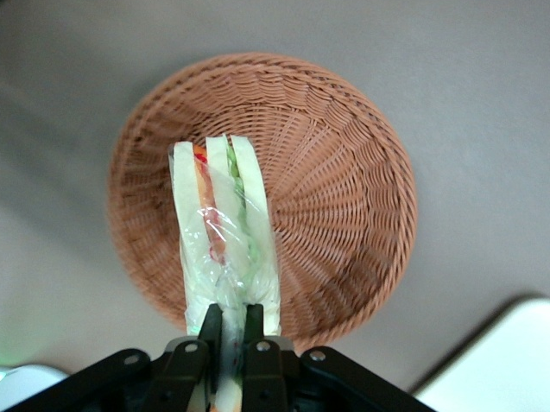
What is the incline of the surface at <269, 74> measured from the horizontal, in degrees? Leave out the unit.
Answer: 58
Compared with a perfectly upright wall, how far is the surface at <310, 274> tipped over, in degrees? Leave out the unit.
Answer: 90
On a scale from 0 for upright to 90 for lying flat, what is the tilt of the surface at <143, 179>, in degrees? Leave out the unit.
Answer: 33
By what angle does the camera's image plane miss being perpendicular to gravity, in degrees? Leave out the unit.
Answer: 19
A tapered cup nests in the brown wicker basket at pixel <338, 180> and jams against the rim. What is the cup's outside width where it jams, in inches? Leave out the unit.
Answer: 10.5
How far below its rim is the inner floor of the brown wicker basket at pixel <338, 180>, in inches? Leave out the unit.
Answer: 1.7
